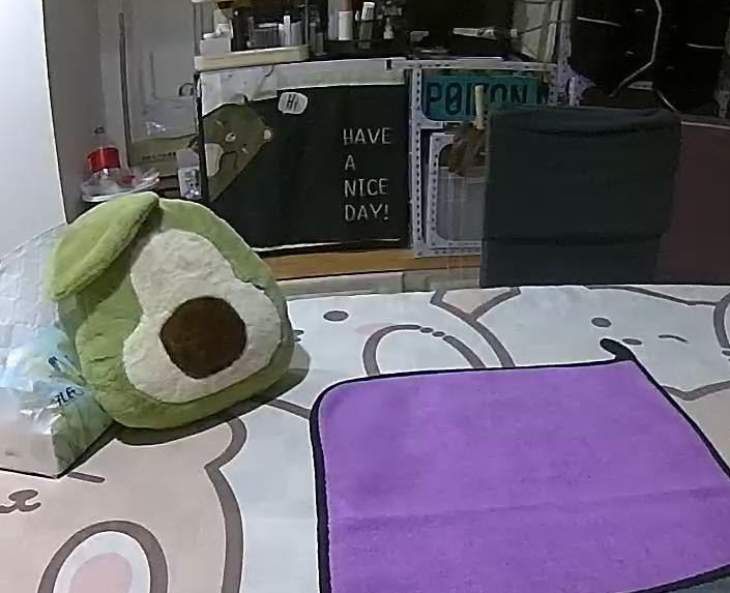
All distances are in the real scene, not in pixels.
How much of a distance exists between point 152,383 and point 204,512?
114 millimetres

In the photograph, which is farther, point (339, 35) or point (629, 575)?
point (339, 35)

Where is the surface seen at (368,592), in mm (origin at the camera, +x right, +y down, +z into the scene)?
(0, 164, 411)

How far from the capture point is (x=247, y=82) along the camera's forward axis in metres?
2.205

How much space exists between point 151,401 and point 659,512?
0.370m

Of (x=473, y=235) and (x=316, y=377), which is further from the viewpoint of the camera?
(x=473, y=235)

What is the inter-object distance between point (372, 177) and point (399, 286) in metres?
0.344

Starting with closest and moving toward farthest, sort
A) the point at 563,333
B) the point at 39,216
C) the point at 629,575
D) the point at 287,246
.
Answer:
the point at 629,575, the point at 563,333, the point at 39,216, the point at 287,246

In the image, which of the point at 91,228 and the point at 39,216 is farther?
the point at 39,216

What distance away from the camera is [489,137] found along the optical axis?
1.355 metres

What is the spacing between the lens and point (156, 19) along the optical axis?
7.979ft

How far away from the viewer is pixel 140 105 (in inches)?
99.76

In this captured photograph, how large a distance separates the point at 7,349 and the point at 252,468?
21.3 centimetres

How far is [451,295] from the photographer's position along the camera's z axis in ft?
2.651

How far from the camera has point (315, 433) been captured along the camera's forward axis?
57.2 cm

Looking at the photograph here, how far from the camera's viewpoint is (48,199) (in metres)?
2.165

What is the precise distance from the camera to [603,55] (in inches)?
81.62

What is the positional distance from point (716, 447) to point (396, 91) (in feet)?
6.011

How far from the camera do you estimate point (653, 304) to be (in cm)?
78.7

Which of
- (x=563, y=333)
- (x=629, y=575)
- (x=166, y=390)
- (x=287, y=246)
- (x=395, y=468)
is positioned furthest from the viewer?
(x=287, y=246)

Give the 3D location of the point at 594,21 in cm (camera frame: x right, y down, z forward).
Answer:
(60.0, -81.1, 203.8)

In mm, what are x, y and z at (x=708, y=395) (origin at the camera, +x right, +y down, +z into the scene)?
(291, 76, 610)

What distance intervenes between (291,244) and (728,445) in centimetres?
193.7
